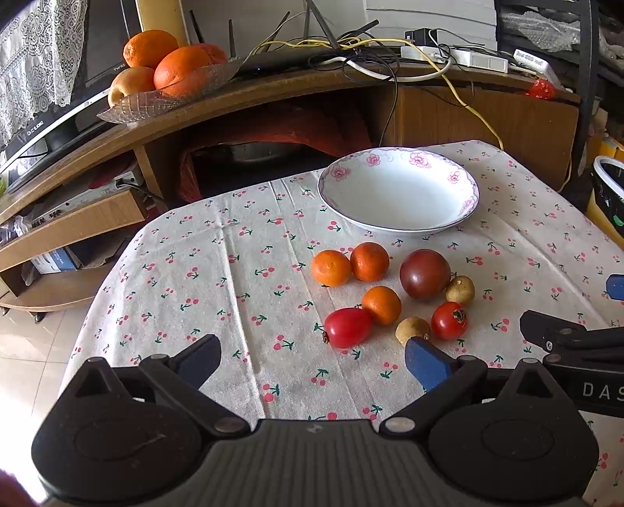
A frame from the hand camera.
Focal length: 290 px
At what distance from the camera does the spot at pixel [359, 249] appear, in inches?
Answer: 9.6 in
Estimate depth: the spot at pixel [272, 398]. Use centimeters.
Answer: 18.6 cm
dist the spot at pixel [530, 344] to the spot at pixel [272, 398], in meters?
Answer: 0.206 m
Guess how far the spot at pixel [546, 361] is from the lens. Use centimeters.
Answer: 7.8 cm
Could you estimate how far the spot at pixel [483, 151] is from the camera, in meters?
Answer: 0.382 m
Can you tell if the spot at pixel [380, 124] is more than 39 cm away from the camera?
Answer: Yes
